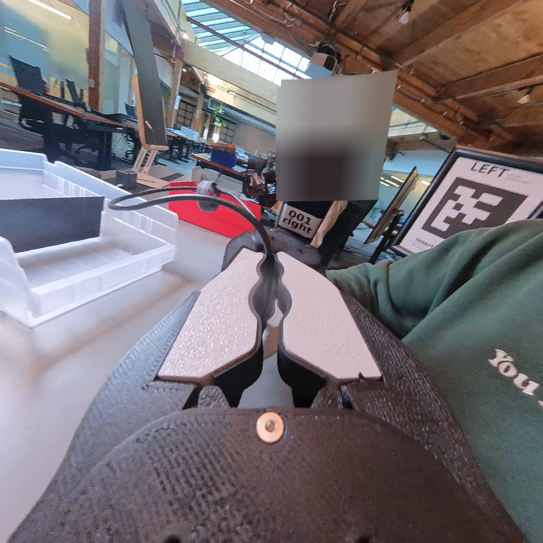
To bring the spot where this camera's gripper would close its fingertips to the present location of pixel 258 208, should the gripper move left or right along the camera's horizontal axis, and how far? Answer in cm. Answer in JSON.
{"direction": "left", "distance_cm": 5.1}

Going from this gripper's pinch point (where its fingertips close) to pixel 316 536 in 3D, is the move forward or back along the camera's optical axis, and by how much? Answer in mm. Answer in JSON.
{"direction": "back", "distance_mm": 107}

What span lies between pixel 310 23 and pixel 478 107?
3485 millimetres

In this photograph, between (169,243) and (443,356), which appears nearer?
(443,356)

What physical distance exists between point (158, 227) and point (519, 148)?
7.186 meters

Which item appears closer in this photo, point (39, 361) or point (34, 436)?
point (34, 436)

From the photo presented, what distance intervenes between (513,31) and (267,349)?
492.4cm

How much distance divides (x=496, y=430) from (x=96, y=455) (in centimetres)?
27.5

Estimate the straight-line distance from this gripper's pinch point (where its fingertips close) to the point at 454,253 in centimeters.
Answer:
33.0

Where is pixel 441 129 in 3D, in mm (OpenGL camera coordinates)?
(3552, 2973, -4757)

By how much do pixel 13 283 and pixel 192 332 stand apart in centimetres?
23.9

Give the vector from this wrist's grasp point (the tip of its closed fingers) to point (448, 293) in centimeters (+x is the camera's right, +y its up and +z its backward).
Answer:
(24.2, -3.9, -16.8)

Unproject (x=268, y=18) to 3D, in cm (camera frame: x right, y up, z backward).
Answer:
(-4.9, 414.8, -373.6)

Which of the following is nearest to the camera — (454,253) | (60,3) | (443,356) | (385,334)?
(385,334)

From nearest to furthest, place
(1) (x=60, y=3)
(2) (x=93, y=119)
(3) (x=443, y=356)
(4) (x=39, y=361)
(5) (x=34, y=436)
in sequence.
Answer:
1. (5) (x=34, y=436)
2. (4) (x=39, y=361)
3. (3) (x=443, y=356)
4. (2) (x=93, y=119)
5. (1) (x=60, y=3)

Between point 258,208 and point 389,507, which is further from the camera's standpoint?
point 258,208

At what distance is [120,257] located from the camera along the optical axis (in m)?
0.389

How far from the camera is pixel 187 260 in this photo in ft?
1.517

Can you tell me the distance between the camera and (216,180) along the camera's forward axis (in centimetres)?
130.8

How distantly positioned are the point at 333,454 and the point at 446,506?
0.064 ft

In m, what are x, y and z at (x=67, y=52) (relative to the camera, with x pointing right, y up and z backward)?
(-3.802, 4.081, -4.245)

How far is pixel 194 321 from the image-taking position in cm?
8.1

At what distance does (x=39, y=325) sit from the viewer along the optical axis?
237 mm

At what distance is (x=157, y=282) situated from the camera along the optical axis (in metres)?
0.368

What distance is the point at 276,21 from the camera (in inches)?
147.91

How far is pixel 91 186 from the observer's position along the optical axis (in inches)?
15.40

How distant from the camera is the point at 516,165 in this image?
513 mm
